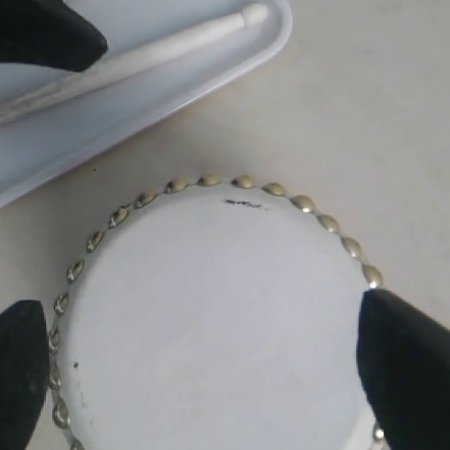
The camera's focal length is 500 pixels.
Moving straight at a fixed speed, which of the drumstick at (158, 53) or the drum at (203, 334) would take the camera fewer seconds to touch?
the drum
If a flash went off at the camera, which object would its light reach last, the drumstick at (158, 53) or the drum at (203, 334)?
the drumstick
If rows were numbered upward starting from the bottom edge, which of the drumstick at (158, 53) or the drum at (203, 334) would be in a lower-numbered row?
the drum
